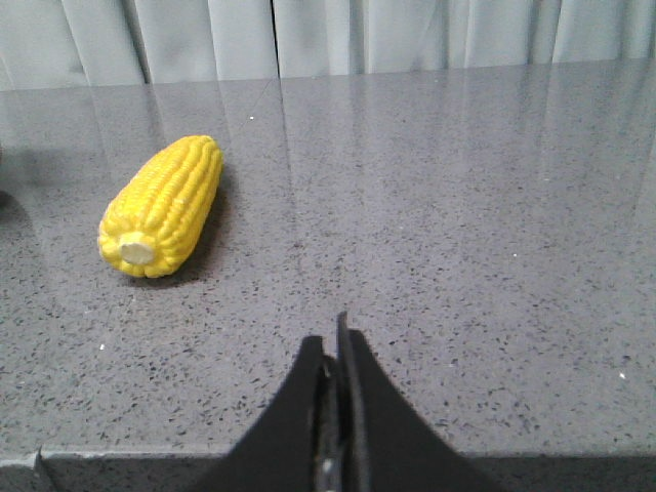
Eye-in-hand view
Exercise: find the lateral displacement from the fingertips to the corn. -> left: 9.5 centimeters
Determine if the end effector, advanced 6 centimeters along its pointing direction, would still be short of the corn. -> yep
